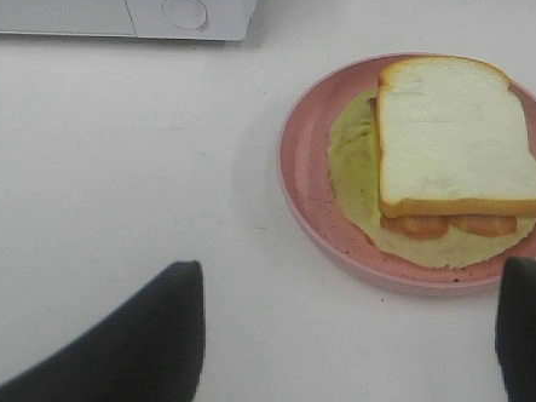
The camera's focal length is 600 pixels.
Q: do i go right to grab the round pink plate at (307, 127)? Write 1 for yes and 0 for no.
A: 0
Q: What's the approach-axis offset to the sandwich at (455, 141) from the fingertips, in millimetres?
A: 273mm
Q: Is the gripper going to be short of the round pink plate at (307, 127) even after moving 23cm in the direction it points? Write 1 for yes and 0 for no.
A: 1
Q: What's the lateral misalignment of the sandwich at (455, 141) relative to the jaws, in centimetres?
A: right 7.5cm
